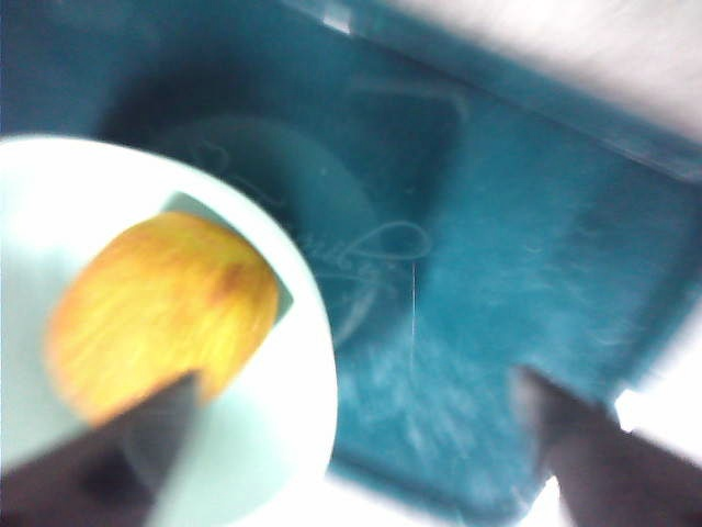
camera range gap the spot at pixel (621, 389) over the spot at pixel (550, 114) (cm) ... 3
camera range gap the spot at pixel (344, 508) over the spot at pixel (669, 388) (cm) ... 3
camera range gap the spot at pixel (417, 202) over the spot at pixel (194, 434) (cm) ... 4
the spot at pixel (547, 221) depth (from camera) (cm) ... 15
